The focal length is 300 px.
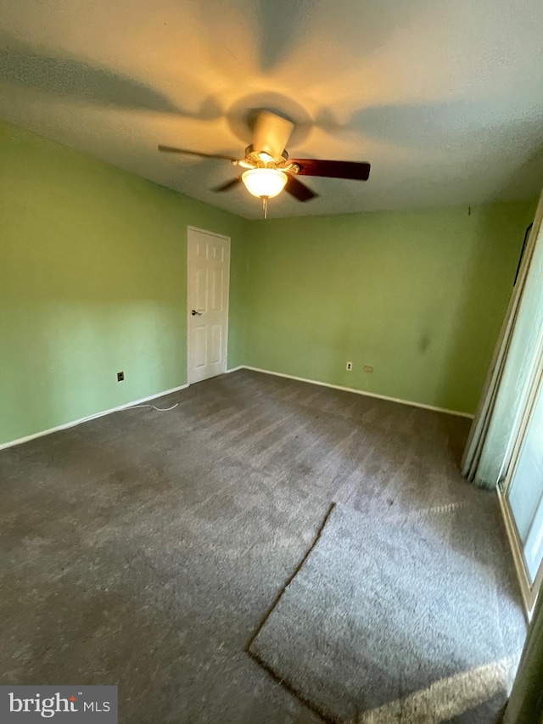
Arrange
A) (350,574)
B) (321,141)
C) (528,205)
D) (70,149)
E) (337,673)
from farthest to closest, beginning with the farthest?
(528,205) → (70,149) → (321,141) → (350,574) → (337,673)

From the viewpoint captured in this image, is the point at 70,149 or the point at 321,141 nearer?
the point at 321,141

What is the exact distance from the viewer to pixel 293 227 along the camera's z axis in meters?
4.31

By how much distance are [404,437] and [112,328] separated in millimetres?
3151

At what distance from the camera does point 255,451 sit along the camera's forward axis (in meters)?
2.66

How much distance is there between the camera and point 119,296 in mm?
3086

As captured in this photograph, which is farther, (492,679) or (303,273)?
(303,273)

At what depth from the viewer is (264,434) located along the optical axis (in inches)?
116

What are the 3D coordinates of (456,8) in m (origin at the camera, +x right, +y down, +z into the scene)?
(0.66, -1.26, 1.08)

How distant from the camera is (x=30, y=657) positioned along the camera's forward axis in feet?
3.74

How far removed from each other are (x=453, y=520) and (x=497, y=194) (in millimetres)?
3001

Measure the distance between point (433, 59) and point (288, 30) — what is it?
648 mm

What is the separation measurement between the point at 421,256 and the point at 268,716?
3980 millimetres

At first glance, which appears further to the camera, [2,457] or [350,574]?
[2,457]

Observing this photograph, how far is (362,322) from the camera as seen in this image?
13.4 ft

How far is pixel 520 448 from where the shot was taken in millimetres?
2141

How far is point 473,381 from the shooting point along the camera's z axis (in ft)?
11.6

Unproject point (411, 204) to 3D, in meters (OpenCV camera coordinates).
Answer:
(1.57, -1.76, 3.39)

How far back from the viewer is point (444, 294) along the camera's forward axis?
3.55 meters

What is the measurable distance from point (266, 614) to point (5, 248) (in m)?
2.91

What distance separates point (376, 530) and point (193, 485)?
1.25m

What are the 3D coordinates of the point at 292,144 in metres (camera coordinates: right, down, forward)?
(0.15, -1.55, 2.16)

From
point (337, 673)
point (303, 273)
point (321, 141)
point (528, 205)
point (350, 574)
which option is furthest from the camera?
point (303, 273)
